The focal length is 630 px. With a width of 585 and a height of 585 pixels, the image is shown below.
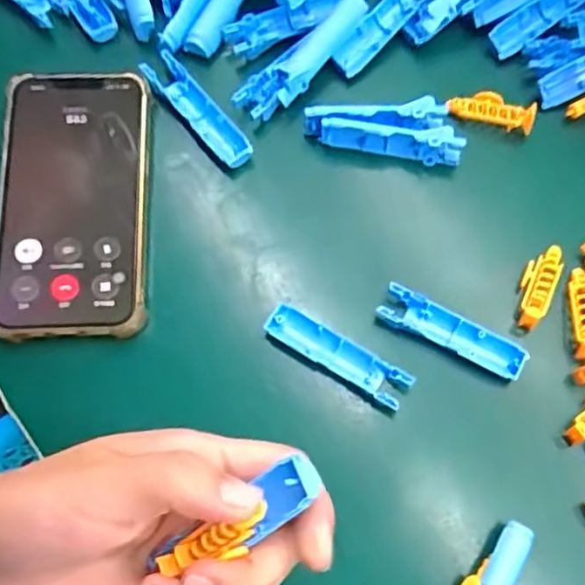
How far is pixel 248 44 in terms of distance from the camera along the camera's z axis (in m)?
0.38

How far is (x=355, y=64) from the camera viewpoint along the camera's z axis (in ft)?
1.24

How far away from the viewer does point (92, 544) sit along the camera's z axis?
19.9cm

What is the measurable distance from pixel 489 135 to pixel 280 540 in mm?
272

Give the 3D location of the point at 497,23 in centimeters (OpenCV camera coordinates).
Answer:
(12.2, -15.6, 38.0)

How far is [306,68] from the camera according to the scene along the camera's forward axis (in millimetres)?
366

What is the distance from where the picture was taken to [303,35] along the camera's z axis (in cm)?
38.4

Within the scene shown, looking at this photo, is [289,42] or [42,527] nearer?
[42,527]

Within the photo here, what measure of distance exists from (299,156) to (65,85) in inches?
5.31

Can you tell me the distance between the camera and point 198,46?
0.38m

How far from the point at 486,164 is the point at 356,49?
10.2 centimetres

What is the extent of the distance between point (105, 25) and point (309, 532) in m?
0.32

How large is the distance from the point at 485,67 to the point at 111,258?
0.25 metres

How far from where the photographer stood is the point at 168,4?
1.299 feet

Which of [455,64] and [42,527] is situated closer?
[42,527]

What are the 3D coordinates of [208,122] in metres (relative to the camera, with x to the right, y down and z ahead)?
(-0.044, -0.092, 0.365)

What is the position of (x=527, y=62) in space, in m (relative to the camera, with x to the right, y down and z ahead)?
(0.139, -0.134, 0.375)

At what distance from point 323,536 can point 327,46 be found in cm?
28.0

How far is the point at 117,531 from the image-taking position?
0.20 meters

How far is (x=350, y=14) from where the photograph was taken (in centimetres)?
37.4
